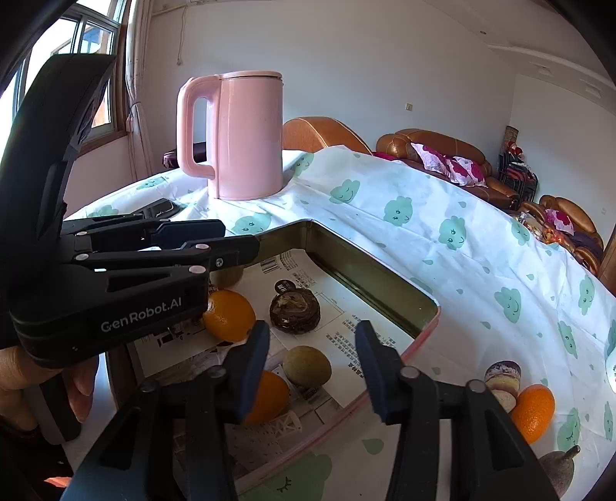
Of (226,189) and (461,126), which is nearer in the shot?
(226,189)

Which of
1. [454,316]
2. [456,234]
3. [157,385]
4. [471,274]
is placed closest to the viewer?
[157,385]

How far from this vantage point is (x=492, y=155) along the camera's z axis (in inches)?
111.47

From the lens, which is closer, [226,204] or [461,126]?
[226,204]

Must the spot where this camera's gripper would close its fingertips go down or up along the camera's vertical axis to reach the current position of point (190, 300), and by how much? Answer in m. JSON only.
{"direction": "up", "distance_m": 0.024}

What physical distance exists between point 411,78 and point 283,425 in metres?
3.177

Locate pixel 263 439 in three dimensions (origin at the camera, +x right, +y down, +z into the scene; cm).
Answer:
(-2.8, 10.2, 10.9)

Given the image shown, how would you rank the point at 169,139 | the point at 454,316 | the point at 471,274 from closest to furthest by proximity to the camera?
1. the point at 454,316
2. the point at 471,274
3. the point at 169,139

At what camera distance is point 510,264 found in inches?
10.11

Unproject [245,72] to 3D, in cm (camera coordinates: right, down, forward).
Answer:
(-9.5, -27.8, 24.6)

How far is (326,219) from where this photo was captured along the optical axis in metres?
0.302

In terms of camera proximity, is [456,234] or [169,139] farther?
[169,139]

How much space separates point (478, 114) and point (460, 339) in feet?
13.215

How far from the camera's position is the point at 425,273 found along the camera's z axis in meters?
0.244

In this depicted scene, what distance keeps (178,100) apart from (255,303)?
0.303 m

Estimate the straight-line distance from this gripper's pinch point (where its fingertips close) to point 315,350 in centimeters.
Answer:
1.5

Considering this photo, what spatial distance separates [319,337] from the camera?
0.567ft

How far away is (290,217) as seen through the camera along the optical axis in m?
0.304

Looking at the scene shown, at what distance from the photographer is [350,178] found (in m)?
0.381

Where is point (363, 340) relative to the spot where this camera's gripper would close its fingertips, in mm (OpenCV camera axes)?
(23, -2, -27)

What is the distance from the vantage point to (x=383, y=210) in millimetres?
350

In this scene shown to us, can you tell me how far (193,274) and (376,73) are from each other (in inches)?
112.00

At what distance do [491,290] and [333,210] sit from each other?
24.7cm

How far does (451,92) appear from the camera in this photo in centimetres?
211.5

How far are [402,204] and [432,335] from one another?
0.233 metres

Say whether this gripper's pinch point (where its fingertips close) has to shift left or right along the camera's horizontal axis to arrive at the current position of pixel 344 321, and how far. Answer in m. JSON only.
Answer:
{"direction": "right", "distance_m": 0.026}

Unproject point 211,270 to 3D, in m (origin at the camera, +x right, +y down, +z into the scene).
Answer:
(-0.051, 0.002, 0.114)
